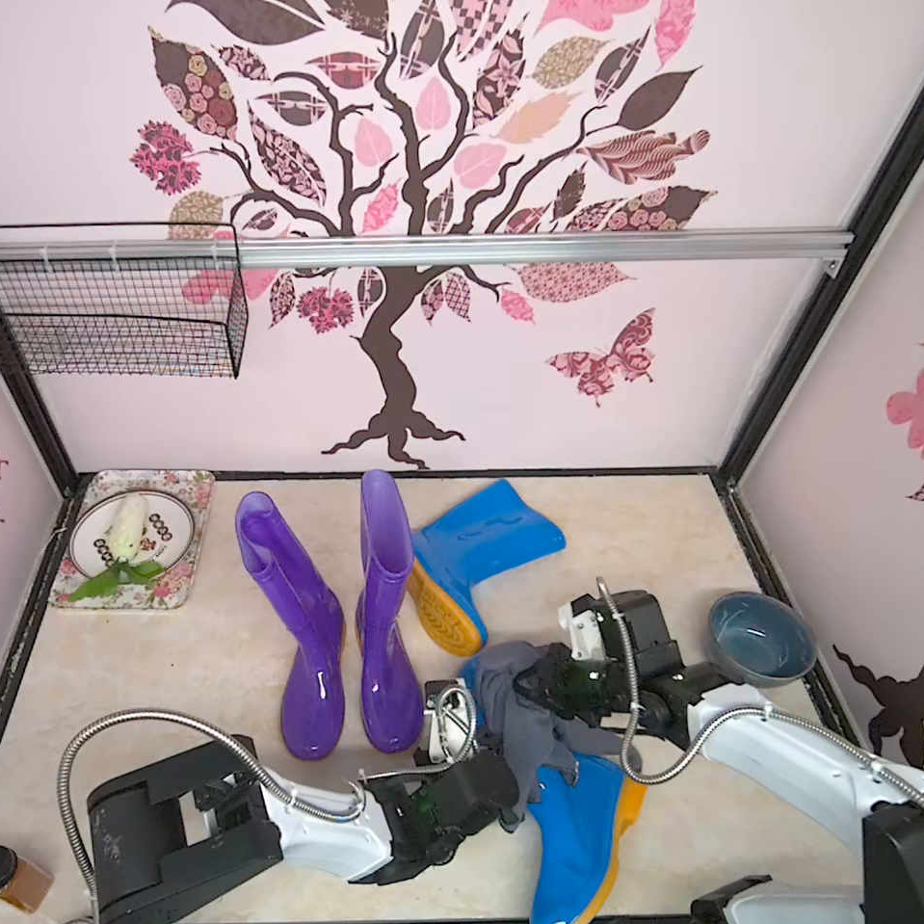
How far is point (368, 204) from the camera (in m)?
0.916
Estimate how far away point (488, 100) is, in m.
0.822
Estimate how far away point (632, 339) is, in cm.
110.5
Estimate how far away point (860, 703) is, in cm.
97.1
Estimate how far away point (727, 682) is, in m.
0.630
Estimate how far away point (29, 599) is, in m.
1.128
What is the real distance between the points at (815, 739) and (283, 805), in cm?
40.5
